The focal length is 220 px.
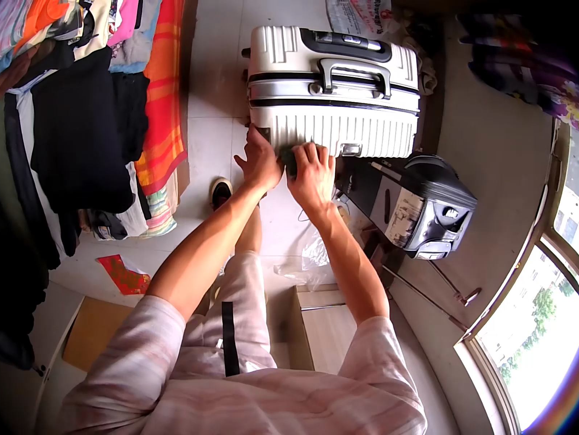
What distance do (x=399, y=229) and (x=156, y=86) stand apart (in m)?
0.835

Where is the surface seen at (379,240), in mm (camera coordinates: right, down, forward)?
(619, 160, 1430)

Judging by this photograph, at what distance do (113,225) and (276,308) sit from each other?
1.282m

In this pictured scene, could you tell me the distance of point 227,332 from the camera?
0.471m

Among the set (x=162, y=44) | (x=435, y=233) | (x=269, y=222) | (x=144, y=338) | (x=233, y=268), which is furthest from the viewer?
(x=269, y=222)

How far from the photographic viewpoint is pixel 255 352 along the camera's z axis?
0.504m

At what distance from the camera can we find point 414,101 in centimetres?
42.9

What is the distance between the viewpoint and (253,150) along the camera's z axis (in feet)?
1.406

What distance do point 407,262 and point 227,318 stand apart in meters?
1.380

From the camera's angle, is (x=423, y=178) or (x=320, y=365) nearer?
(x=423, y=178)

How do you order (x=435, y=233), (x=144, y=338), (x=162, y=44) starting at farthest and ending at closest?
1. (x=435, y=233)
2. (x=162, y=44)
3. (x=144, y=338)

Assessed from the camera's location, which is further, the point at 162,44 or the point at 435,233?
the point at 435,233

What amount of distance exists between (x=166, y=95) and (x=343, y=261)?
644 millimetres

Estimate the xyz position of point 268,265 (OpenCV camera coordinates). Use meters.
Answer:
(-0.133, 0.313, 1.411)

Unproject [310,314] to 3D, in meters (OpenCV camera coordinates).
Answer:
(0.142, 0.608, 1.300)

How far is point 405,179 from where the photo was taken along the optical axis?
2.054 ft

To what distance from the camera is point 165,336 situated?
0.195m

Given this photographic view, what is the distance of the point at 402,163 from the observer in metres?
0.662

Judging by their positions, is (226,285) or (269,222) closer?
(226,285)

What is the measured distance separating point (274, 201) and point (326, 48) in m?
0.914

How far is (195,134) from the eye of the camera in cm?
96.9

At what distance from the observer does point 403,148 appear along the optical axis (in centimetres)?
48.3

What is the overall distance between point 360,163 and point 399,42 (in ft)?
2.818
